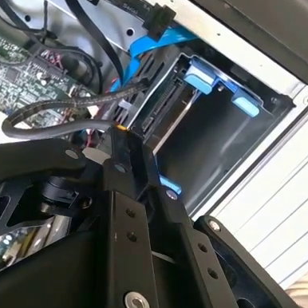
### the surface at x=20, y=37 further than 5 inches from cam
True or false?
True

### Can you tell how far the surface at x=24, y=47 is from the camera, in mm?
305 millimetres

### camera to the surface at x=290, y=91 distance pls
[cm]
18 centimetres

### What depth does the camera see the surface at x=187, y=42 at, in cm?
18 centimetres

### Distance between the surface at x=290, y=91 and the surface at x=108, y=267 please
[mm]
146 millimetres

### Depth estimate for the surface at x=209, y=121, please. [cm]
28 centimetres

